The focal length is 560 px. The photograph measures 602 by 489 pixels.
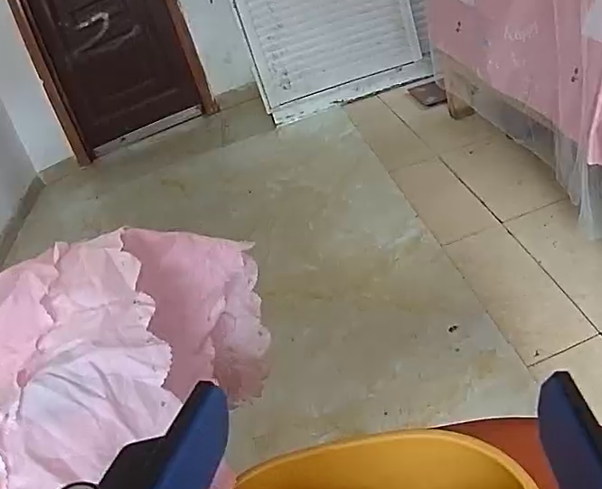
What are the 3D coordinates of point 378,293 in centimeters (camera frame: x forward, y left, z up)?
(142.3, -19.9, -12.6)

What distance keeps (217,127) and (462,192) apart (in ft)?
5.14

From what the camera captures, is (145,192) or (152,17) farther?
(152,17)

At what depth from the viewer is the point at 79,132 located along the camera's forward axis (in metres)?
3.01

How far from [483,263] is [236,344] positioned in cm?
107.9

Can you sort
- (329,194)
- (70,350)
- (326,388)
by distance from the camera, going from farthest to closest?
(329,194), (326,388), (70,350)

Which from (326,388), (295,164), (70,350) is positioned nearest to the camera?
(70,350)

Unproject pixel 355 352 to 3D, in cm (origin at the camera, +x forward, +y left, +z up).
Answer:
(127.4, -12.5, -25.1)

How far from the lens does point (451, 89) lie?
6.722ft

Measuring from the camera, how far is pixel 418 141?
6.670ft

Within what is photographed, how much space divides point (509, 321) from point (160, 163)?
2.00 m

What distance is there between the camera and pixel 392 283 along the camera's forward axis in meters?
1.44

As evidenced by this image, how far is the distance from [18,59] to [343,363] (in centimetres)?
261.2

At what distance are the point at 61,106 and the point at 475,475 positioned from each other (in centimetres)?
313.2

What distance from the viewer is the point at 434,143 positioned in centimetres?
199.3

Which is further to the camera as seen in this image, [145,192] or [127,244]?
[145,192]

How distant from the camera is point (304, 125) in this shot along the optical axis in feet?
8.23

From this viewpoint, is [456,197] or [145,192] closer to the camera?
[456,197]

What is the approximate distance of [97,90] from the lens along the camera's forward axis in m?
2.95

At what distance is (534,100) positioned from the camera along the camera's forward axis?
141.2 centimetres

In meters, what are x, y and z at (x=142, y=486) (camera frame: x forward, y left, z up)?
(0.083, 0.027, -0.039)

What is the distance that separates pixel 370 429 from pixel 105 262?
2.816 ft

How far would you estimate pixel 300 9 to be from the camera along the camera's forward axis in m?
2.35
